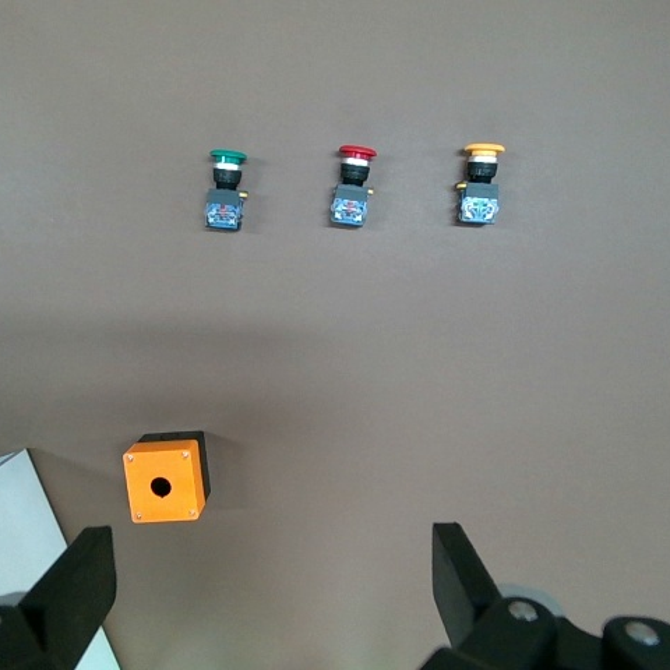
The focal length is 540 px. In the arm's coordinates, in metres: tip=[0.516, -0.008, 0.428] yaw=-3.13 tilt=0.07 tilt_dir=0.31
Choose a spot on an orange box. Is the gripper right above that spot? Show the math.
Orange box: at (168, 475)
Where the gripper would land: (322, 337)
Offset right in the picture ~ -0.160 m
Offset up in the picture ~ -0.137 m
Picture right, in the arm's axes = (cos(yaw), sin(yaw)) = (cos(-3.13), sin(-3.13)) = (-1.000, -0.012)
Picture up, in the arm's axes = (-sin(yaw), cos(yaw)) = (0.012, -1.000)
Move = offset right * picture right + offset up * picture up = -0.160 * (-1.000, -0.012) + (-0.137) * (0.012, -1.000) = (0.158, 0.139) m
Goal = tip + move = (0.516, -0.008) + (0.158, 0.139) = (0.674, 0.131) m
Length of the move = sqrt(0.158**2 + 0.139**2) = 0.210 m
Lined up (within 0.02 m)? 0.210 >= 0.02, so no
